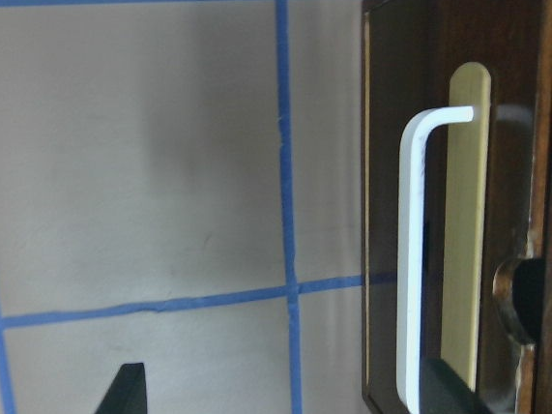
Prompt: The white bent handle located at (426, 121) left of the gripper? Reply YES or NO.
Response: NO

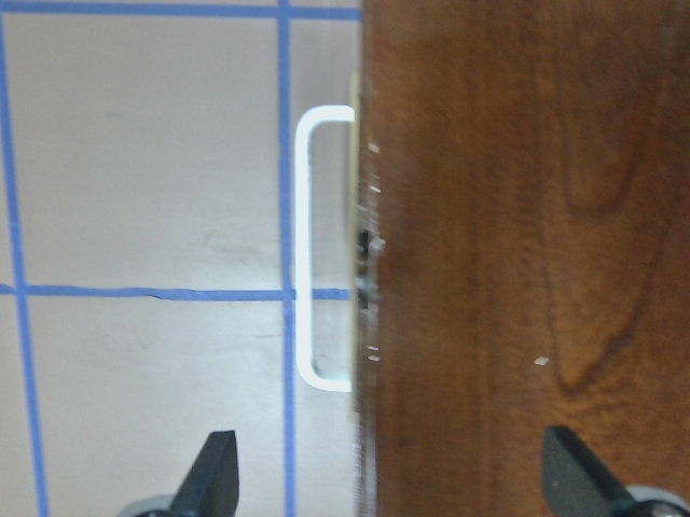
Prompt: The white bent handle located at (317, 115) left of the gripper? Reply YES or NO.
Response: YES

